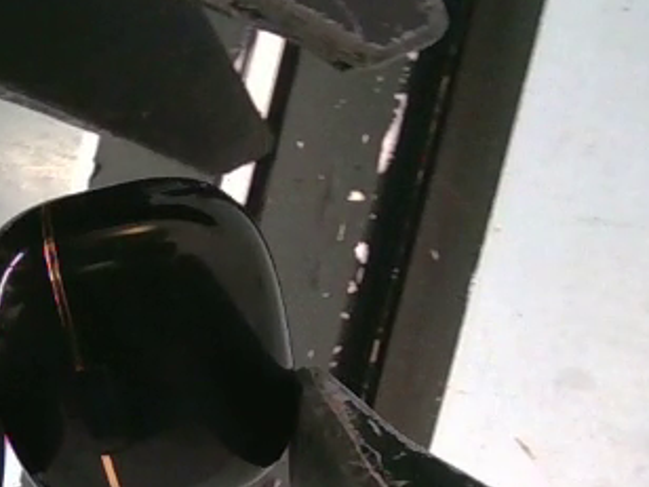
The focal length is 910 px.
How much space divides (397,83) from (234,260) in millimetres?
173

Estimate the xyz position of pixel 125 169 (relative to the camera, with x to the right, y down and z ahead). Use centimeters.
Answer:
(-7.4, -2.7, 33.0)

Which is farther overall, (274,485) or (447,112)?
(447,112)

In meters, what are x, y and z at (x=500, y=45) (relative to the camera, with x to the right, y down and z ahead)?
(0.049, -0.057, 0.279)

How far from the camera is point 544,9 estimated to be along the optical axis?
0.273 meters

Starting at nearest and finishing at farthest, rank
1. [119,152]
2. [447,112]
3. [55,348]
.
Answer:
[55,348]
[447,112]
[119,152]

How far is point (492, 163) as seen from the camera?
0.274 m

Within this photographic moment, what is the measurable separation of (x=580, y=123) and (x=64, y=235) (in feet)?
0.592

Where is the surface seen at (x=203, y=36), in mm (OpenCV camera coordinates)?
(-22, -36, 161)

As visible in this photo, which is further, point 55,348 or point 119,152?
point 119,152

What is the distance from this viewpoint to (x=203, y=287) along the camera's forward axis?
4.79 inches

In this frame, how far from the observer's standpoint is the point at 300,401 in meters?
0.134

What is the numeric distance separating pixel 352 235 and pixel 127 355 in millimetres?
172

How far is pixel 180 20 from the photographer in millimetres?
159

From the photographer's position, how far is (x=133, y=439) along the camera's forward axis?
0.399 ft

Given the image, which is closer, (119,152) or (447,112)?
(447,112)

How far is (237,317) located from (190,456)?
0.021 metres

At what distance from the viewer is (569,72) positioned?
0.874 feet

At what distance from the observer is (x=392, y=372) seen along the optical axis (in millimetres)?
279

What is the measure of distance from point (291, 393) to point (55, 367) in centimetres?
3.4

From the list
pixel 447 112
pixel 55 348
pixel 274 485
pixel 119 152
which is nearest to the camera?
pixel 274 485

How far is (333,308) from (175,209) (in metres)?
0.168

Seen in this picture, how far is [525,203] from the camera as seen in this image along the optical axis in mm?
267
